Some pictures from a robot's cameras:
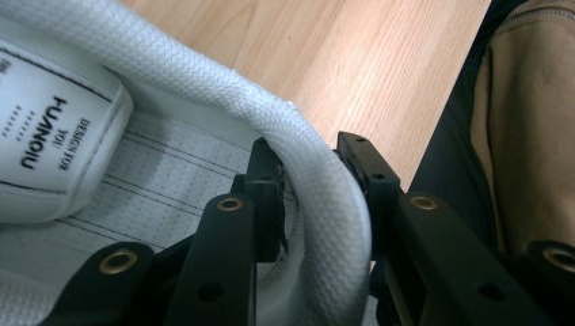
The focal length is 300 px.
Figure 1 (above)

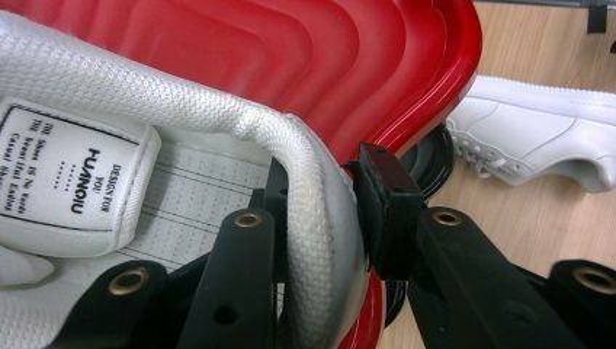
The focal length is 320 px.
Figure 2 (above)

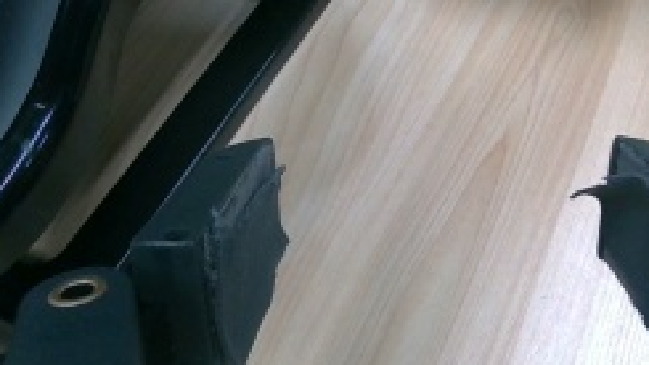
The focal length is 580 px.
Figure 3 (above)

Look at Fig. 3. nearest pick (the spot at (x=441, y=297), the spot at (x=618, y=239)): The spot at (x=618, y=239).
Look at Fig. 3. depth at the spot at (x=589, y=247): 25.5 cm.
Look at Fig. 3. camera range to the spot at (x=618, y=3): 32.3 cm.
